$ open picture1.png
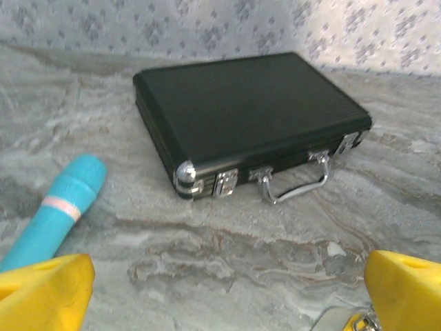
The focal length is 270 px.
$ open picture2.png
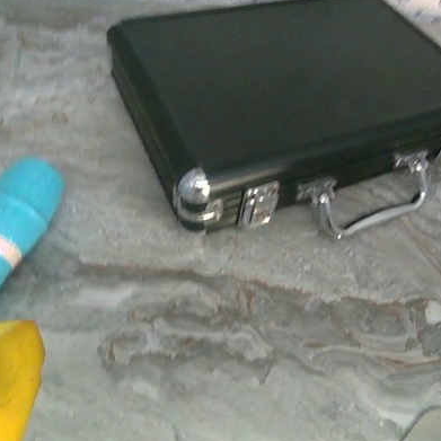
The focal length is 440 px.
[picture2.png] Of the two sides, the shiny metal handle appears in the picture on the right.
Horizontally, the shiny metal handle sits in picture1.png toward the right.
